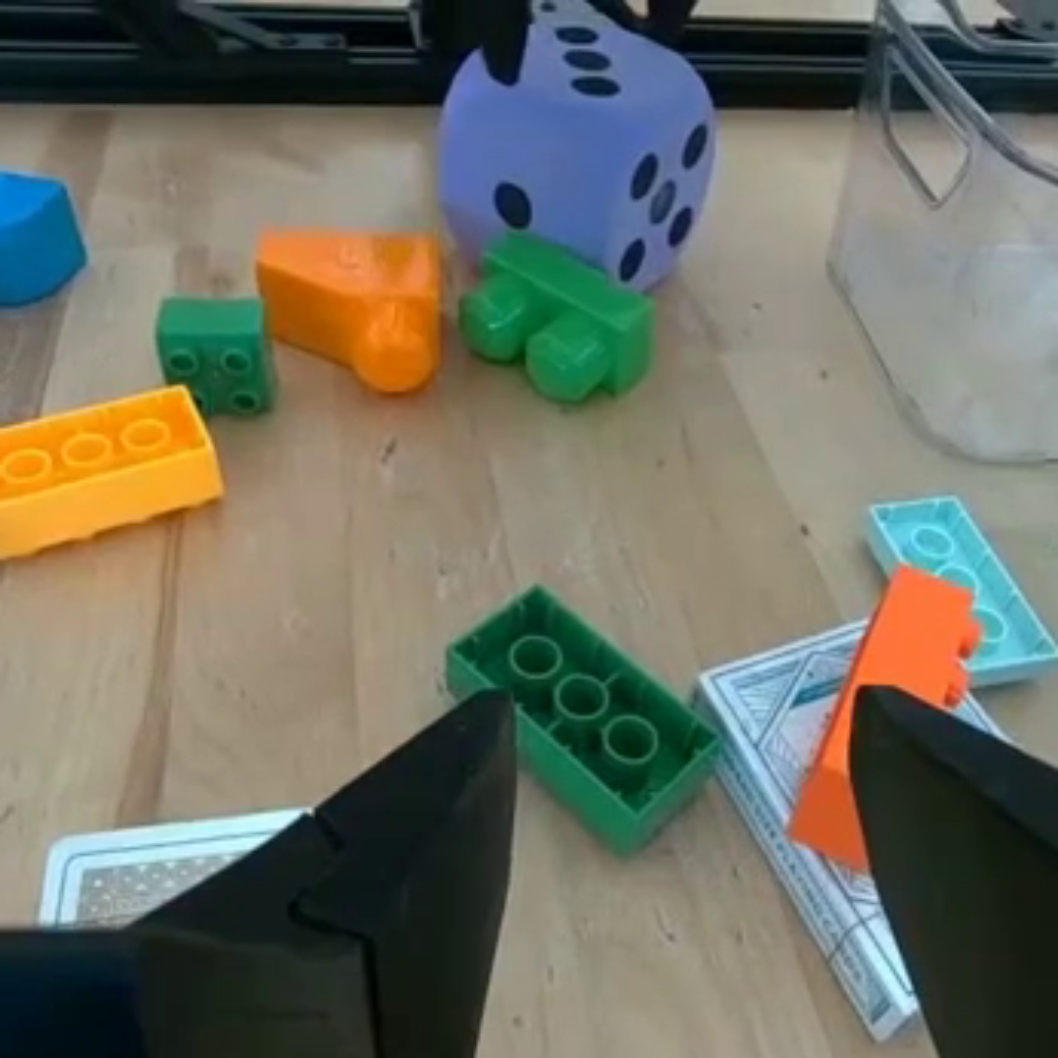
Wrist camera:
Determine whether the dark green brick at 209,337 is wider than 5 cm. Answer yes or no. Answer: No.
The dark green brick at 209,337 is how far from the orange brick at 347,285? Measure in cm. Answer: 5.0
